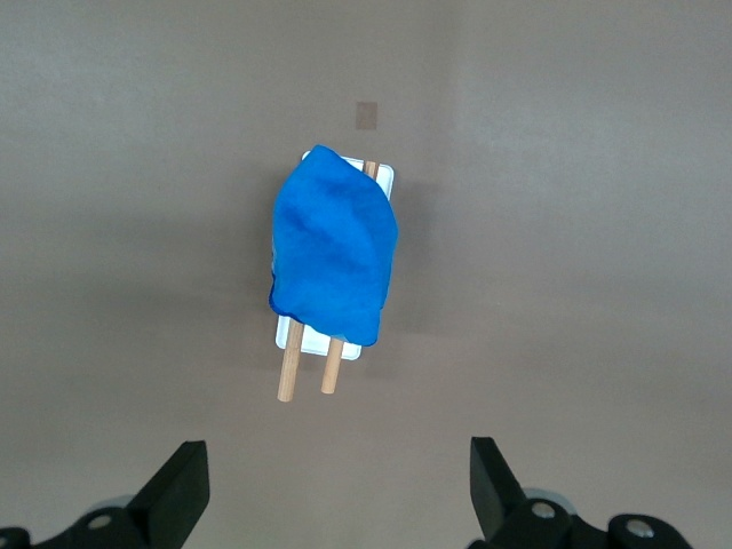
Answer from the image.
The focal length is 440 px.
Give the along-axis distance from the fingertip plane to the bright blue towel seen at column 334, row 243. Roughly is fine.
roughly 223 mm
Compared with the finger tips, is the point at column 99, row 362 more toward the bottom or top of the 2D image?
top
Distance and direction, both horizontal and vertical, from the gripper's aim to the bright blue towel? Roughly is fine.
left 20 mm / up 74 mm
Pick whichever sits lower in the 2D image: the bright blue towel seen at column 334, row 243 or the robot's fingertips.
the robot's fingertips
